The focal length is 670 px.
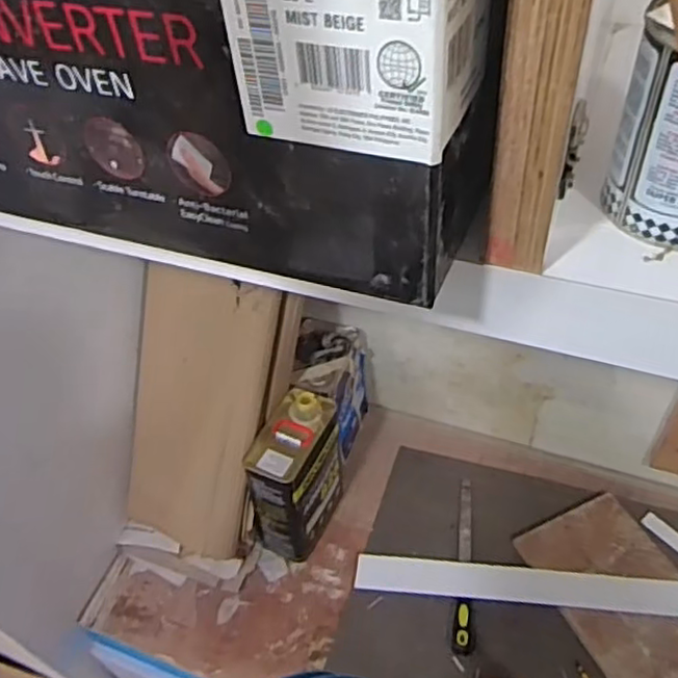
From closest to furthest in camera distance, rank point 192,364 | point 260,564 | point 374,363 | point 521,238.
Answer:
point 521,238 → point 192,364 → point 260,564 → point 374,363

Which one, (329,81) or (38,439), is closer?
(329,81)

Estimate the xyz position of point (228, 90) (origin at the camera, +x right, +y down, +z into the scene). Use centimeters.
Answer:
(-6.0, -13.5, 36.5)

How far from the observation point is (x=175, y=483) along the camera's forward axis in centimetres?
111.1

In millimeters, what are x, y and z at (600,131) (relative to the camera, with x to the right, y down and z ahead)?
(182, -144, 466)

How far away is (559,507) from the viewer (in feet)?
3.842

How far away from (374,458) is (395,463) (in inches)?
1.64

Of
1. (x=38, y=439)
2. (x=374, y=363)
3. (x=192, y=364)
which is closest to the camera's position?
(x=38, y=439)

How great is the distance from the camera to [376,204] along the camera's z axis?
38.4 centimetres

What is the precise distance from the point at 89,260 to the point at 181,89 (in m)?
0.592

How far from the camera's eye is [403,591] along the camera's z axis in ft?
3.588

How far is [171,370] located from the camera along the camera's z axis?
3.528ft

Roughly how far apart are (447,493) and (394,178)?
94.9 centimetres

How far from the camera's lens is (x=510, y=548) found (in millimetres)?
1133

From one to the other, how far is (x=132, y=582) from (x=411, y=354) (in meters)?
0.630

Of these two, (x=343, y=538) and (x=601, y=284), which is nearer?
(x=601, y=284)

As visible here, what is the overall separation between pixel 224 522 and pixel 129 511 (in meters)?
0.198

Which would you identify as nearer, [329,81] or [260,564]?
[329,81]

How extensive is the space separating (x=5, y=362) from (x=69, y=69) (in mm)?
562

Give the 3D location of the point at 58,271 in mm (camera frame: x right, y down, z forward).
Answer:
(-367, -88, 879)

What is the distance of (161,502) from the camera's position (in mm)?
1131

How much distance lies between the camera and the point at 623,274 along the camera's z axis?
44.2cm

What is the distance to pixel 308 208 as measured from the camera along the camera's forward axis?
16.15 inches
